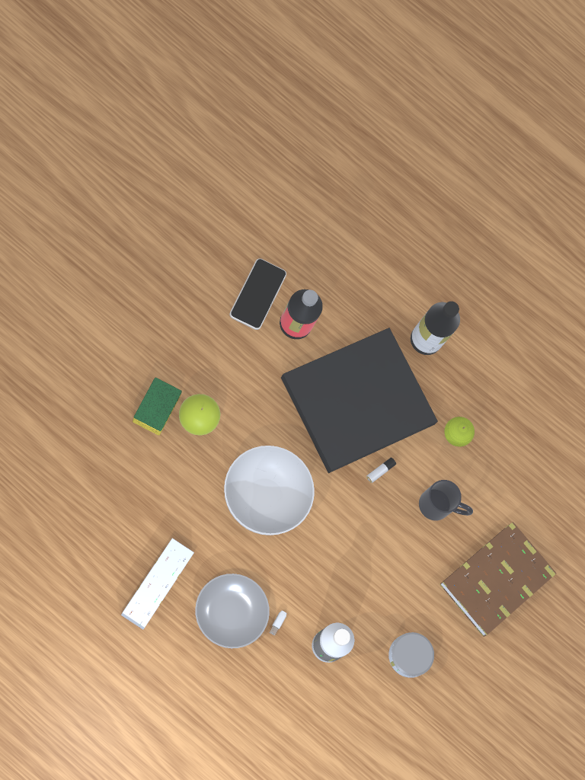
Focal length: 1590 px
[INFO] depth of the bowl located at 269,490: 3.2 meters
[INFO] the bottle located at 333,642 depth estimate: 3.0 meters
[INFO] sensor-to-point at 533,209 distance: 3.4 meters
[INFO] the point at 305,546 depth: 3.1 meters
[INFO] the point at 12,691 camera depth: 3.0 meters
